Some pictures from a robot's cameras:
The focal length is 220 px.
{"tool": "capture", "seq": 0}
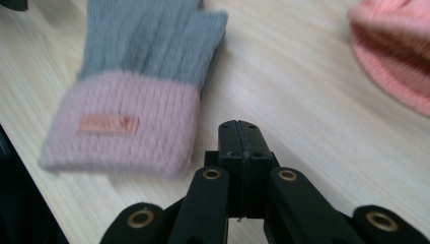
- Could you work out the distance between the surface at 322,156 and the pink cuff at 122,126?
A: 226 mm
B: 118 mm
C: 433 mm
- B: 118 mm
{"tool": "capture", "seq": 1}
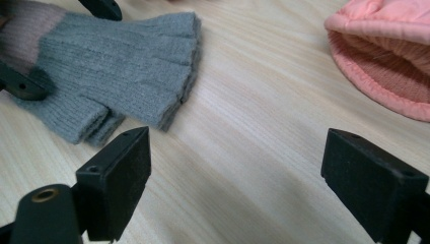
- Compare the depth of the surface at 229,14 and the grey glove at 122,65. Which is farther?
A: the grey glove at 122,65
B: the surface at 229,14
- B: the surface at 229,14
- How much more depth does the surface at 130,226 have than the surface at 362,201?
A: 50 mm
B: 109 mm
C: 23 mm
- A: 50 mm
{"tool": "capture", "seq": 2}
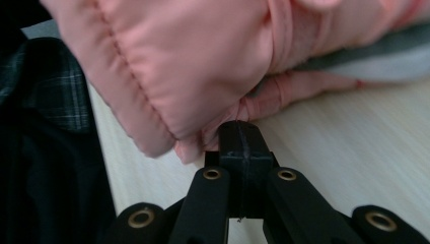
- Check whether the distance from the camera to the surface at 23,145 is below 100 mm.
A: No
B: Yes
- A: No
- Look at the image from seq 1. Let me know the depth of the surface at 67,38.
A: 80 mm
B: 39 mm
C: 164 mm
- C: 164 mm
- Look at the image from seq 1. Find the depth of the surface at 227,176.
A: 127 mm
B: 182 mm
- A: 127 mm
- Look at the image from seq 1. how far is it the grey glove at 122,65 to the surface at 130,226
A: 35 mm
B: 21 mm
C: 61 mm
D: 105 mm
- D: 105 mm
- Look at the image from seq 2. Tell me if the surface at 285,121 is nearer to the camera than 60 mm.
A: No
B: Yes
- A: No
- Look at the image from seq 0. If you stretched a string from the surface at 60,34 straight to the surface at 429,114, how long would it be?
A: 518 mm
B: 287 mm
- B: 287 mm
